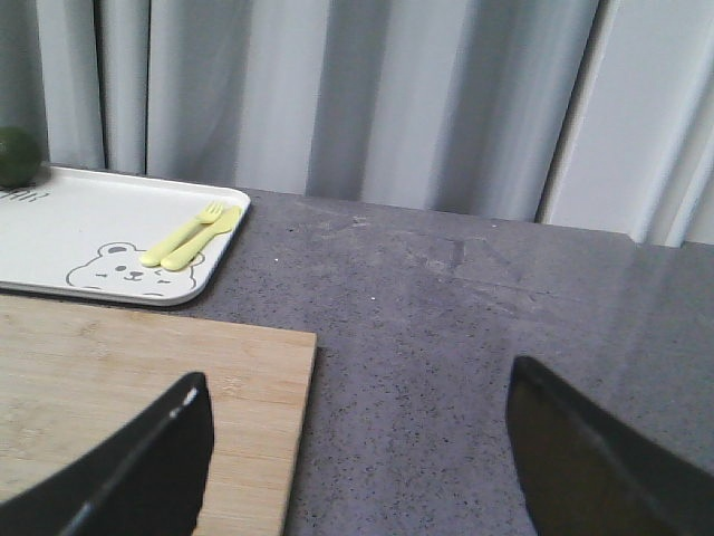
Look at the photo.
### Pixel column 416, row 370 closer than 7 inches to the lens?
no

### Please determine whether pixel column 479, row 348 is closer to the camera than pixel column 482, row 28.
yes

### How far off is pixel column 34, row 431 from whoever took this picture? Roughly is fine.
13 inches

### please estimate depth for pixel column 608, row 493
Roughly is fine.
3 inches

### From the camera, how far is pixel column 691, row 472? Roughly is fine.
3 inches

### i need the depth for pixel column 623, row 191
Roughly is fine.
29 inches

